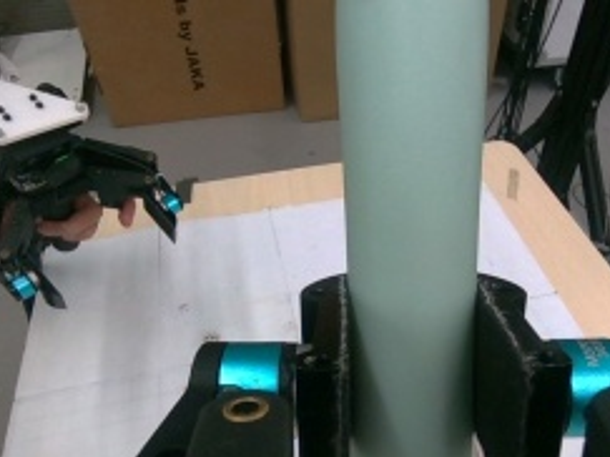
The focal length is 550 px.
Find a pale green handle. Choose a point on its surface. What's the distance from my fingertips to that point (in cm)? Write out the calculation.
Where the fingertips would meet: pixel (394, 332), depth ≈ 11.2 cm
Pale green handle: pixel (412, 43), depth ≈ 7.9 cm
Ahead = object depth − fingertip depth = 7.9 − 11.2 = -3.3 cm
Right of the fingertips ≈ 0.0 cm
Down from the fingertips ≈ -4.4 cm
Straight-line distance = √(ahead² + right² + down²) = √((-3.3)² + 0.0² + (-4.4)²) = 5.5 cm
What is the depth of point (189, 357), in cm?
48.7
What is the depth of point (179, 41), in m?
1.78
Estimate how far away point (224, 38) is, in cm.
181.5
